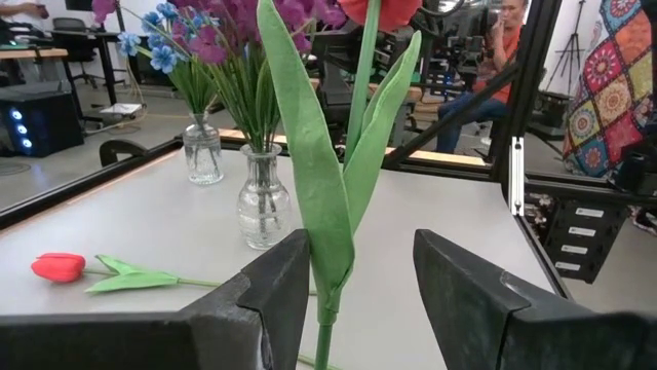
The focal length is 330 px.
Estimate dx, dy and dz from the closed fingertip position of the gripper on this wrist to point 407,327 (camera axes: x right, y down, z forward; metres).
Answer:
(0.067, 0.123, 0.231)

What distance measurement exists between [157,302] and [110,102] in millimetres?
5358

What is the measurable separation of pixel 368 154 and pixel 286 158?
0.65 m

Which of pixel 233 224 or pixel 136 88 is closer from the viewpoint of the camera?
pixel 233 224

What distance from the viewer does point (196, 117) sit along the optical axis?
59.4 cm

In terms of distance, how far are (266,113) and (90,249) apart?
0.30 m

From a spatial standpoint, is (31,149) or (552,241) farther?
(31,149)

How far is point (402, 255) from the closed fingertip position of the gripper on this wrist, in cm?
36.4

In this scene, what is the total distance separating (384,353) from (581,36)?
5.72m

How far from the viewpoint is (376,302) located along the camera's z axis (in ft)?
1.22

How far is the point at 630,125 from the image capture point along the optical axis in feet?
8.21

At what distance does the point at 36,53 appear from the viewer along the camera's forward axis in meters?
3.17

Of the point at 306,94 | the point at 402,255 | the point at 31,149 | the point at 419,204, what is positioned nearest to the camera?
the point at 306,94

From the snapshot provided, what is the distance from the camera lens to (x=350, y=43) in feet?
1.28

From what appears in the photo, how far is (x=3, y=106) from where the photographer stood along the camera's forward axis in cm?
307.0

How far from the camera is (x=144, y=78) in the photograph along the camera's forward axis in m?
5.37

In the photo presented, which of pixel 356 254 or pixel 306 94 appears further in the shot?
pixel 356 254

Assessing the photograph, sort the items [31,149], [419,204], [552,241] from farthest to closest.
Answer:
[31,149], [552,241], [419,204]

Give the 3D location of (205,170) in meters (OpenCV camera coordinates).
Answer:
(-0.239, -0.036, 0.628)

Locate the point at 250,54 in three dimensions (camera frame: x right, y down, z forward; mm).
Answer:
(-83, -137, 339)

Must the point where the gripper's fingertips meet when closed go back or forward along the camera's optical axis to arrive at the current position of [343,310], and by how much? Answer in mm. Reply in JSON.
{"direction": "forward", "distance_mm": 248}

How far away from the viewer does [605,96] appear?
2.81m

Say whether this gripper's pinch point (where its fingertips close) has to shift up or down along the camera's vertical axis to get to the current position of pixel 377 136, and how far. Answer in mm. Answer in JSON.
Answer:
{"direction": "up", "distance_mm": 37}

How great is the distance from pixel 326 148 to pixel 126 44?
54.6 centimetres

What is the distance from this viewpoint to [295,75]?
98 mm

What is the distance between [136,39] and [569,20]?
5776 mm

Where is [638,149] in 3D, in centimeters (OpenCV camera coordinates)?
(58.2, -7.5, 62.6)
